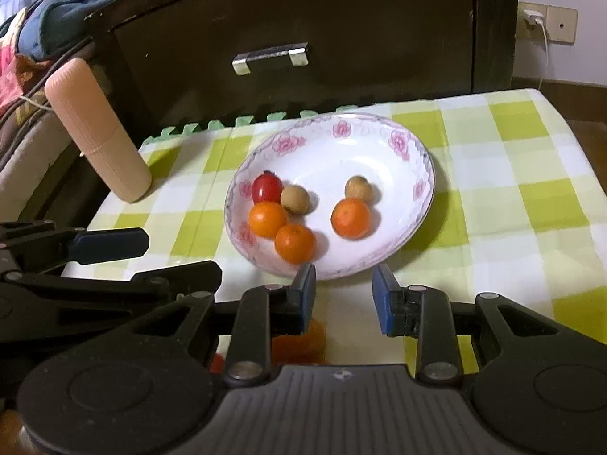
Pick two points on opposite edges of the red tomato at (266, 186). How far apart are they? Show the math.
Real span ≈ 3.0 cm
Edge pixels: (250, 187), (283, 186)
Apparent span = sqrt((283 - 250)^2 + (187 - 186)^2) = 33 px
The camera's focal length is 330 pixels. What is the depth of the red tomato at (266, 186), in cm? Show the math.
Depth = focal length * real span / apparent span = 330 * 3.0 / 33 = 30.0 cm
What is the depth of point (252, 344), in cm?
6.7
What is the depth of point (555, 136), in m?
0.30
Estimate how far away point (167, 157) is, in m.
0.41
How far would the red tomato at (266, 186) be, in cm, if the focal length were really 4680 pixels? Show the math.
Depth = focal length * real span / apparent span = 4680 * 3.0 / 33 = 425.5 cm
